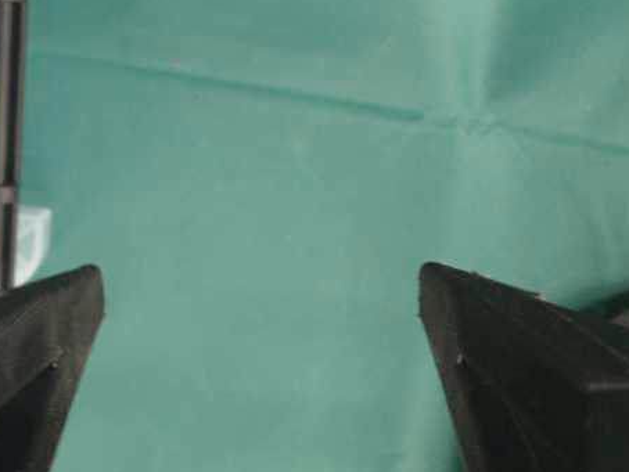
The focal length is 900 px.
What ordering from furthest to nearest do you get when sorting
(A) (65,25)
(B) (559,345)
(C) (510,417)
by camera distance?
(A) (65,25)
(C) (510,417)
(B) (559,345)

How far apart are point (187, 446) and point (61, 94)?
165 mm

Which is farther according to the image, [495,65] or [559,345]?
[495,65]

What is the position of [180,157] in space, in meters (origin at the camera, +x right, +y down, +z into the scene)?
(-0.055, -0.033, 0.369)

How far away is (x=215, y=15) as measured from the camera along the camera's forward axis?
13.95 inches

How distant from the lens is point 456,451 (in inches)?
16.02

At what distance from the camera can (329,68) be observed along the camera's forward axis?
361mm

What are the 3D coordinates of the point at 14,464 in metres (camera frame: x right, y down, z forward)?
(-0.041, 0.032, 0.122)

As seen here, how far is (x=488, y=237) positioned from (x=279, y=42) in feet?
0.389

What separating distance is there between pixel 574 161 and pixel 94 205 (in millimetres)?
198

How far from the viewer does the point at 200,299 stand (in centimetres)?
38.5

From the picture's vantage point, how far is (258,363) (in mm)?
394

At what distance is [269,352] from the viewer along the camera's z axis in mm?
393

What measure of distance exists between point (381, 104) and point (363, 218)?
0.048 meters

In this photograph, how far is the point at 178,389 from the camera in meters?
0.396

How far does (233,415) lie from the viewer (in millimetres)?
400

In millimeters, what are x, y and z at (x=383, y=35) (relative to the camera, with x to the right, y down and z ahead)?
(27, -79, 358)

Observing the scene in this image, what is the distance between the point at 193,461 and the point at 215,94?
6.54 inches

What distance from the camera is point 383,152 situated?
371 millimetres

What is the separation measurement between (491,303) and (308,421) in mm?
287

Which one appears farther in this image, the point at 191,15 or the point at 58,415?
the point at 191,15

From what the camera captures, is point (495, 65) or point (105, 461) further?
point (105, 461)

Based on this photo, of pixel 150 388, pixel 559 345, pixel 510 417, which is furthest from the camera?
pixel 150 388
